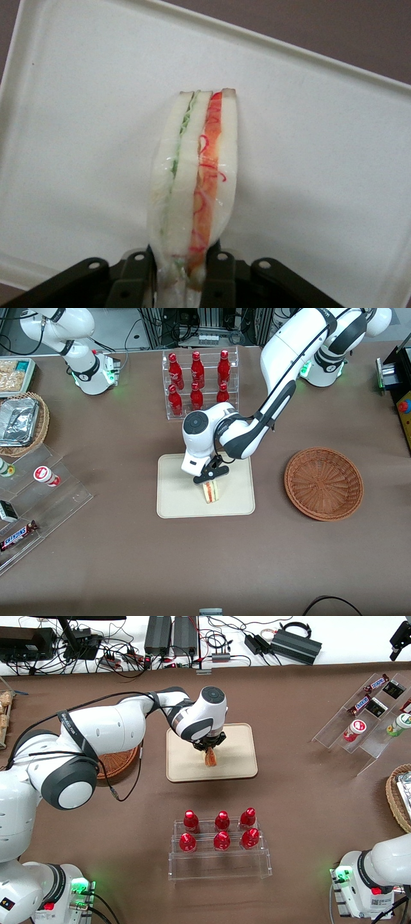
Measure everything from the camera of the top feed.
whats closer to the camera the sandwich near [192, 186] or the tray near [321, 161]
the sandwich
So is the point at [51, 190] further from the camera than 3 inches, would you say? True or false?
true
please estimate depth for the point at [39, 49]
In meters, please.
around 0.208 meters
